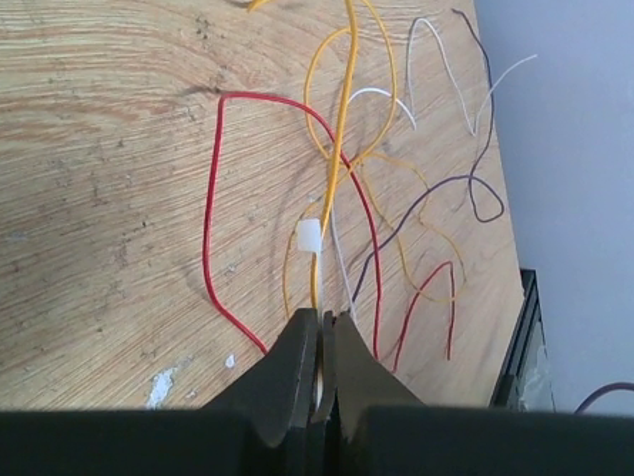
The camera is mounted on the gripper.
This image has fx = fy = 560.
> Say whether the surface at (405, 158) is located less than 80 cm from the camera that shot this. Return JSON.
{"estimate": true}
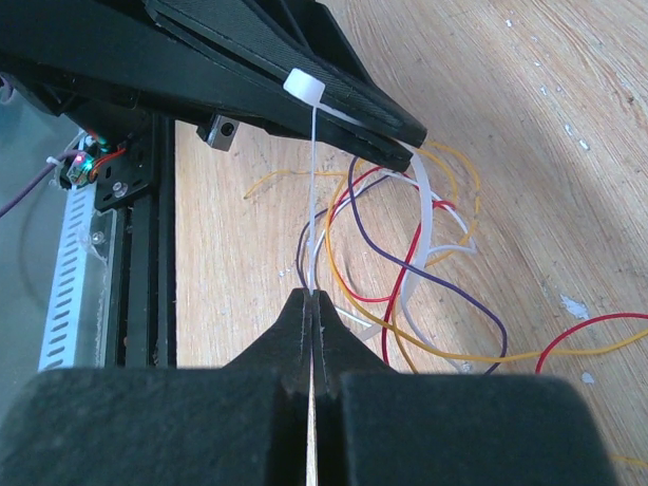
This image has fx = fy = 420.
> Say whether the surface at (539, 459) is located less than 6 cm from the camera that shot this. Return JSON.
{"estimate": true}
